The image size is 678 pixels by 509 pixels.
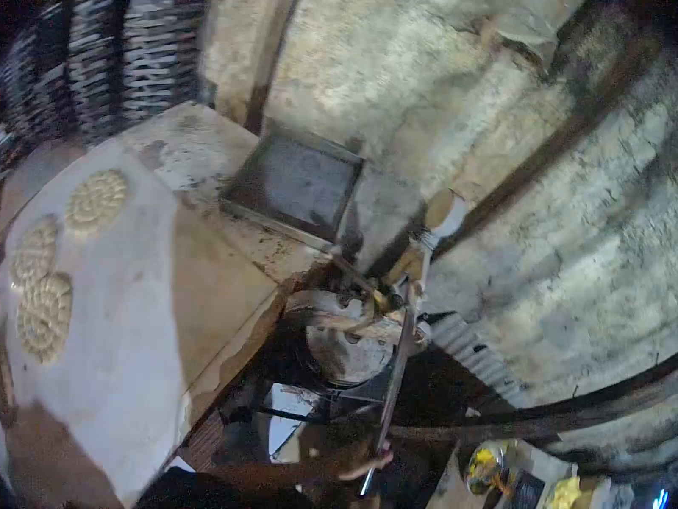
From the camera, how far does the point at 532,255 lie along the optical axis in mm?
917

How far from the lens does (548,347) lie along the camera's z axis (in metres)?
1.00

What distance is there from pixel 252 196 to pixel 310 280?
0.36 meters

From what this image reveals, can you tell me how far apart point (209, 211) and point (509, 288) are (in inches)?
52.10

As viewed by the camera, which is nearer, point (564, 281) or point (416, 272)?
point (416, 272)

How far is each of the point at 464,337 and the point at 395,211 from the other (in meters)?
0.81

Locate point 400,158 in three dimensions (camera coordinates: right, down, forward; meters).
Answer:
(0.273, -0.435, 1.102)

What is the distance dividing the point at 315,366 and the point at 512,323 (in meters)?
1.07

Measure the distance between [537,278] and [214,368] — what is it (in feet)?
4.27

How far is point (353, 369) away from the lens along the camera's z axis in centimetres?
72.8

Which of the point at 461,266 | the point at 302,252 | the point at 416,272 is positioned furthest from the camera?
the point at 461,266

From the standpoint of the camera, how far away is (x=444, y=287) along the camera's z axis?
4.212 feet

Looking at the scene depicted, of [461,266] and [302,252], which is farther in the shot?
[461,266]

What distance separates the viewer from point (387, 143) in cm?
108.1

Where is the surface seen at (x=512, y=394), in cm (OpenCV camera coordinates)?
(111.7, 88.4, 121.6)

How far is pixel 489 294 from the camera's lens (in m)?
1.15

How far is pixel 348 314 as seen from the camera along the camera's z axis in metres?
0.63

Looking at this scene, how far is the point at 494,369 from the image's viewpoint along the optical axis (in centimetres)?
126.0

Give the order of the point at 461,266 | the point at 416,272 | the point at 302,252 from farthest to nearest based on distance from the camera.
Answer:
the point at 461,266
the point at 302,252
the point at 416,272

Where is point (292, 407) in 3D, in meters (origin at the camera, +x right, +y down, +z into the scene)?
(-0.276, 0.884, 1.316)

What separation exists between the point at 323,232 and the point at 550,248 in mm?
944

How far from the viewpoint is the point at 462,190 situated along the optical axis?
0.94m
